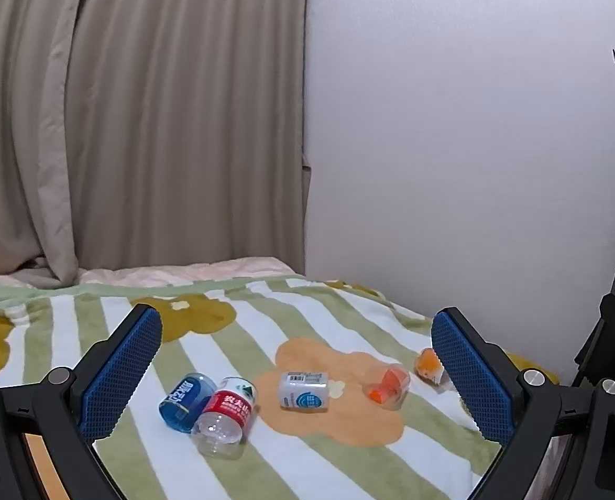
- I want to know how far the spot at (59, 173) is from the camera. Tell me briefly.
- 27.9 inches or so.
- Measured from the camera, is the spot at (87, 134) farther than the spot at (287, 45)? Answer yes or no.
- no
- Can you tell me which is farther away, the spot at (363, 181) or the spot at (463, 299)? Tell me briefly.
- The spot at (363, 181) is farther.
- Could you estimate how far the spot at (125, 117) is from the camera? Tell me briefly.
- Roughly 37.0 inches from the viewpoint.
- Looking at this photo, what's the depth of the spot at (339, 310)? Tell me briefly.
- I'd estimate 29.2 inches.
